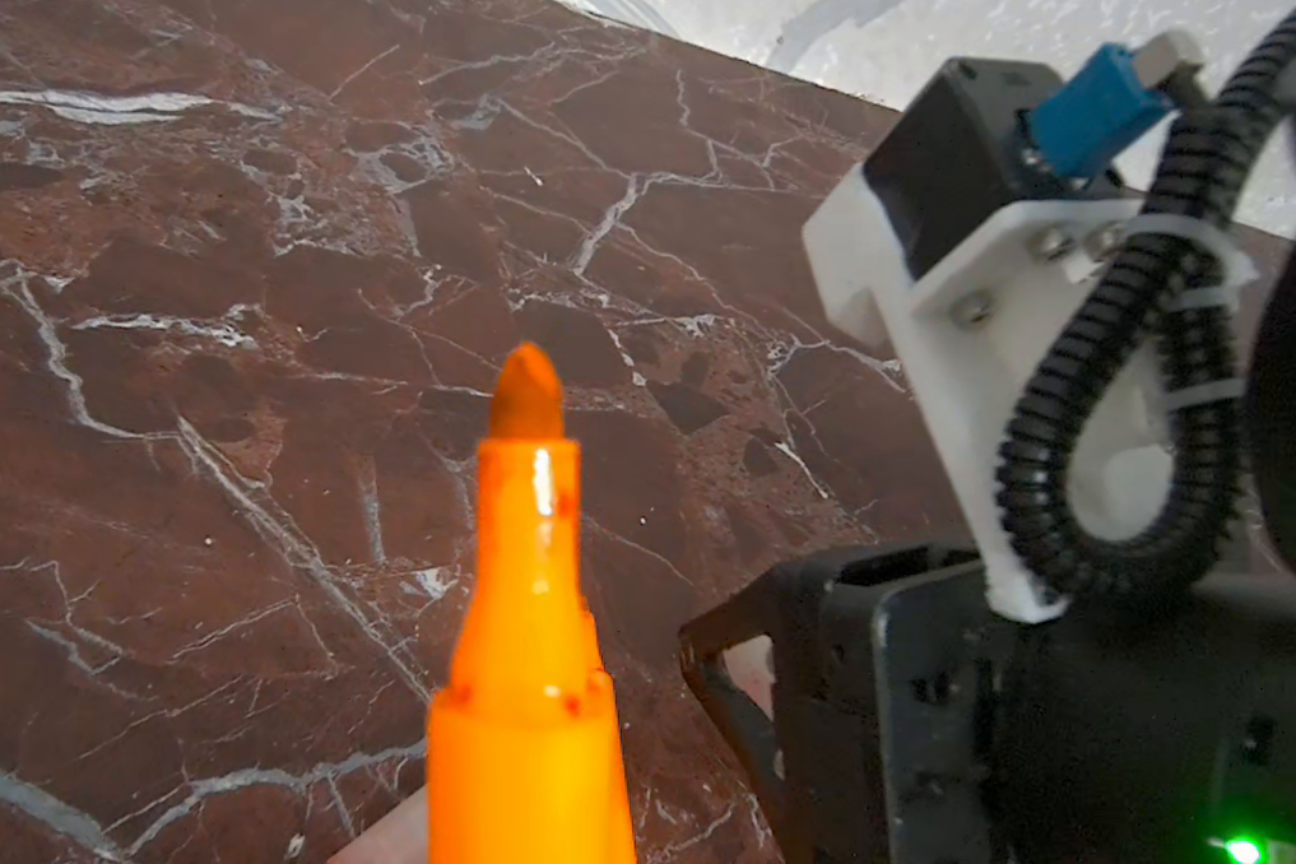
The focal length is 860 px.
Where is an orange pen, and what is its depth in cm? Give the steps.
Pixel: (529, 789)
Edges: (430, 799), (625, 799)
Apparent size = 625 - 430 = 195 px
True size ≈ 1.5 cm
Depth = focal length * true size / apparent size = 860 * 1.5 / 195 = 6.6 cm
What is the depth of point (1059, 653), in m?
0.14
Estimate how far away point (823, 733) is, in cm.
15.6
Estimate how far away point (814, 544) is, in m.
0.31
